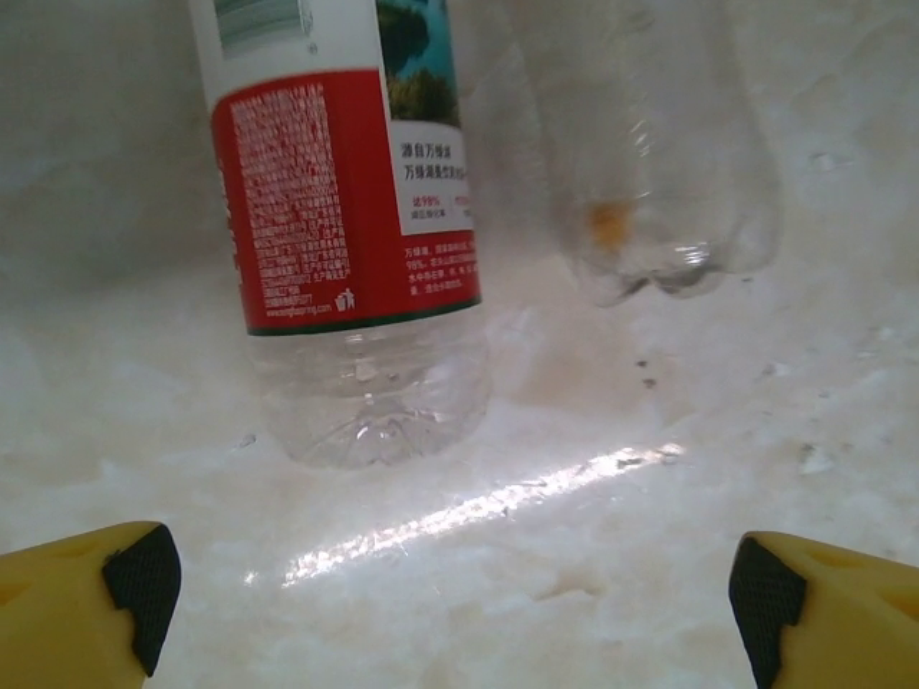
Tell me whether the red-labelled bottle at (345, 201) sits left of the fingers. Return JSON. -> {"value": true}
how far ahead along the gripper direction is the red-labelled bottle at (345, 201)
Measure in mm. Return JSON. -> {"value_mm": 52}
